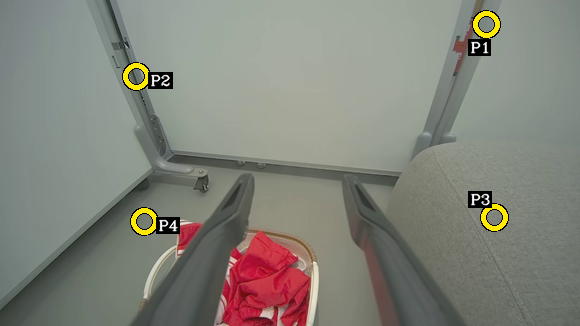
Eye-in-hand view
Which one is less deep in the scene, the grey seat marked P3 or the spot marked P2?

The grey seat marked P3.

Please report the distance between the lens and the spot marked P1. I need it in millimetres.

I'd say 526 millimeters.

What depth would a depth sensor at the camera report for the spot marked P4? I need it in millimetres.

Close to 771 millimeters.

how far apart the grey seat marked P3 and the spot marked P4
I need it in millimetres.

My estimate is 926 millimeters.

